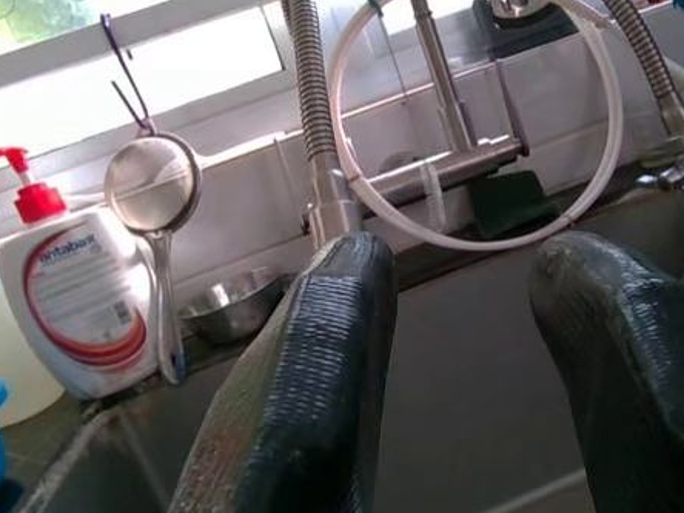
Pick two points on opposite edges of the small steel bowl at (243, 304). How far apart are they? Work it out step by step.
Physical size ~ 7.5 cm
Opposite edges: (192, 331), (283, 285)
Size in pixels = sqrt((283 - 192)**2 + (331 - 285)**2) = 102 px
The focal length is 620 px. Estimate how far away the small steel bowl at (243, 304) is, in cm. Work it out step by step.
Distance from the camera = focal length * physical size / size in pixels = 620 * 7.5 / 102 = 45.6 cm
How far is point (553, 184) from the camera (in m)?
0.540
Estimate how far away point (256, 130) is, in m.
0.569
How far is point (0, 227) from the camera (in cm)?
44.1
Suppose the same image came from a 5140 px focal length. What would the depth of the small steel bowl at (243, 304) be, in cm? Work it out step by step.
Distance from the camera = focal length * physical size / size in pixels = 5140 * 7.5 / 102 = 377.9 cm
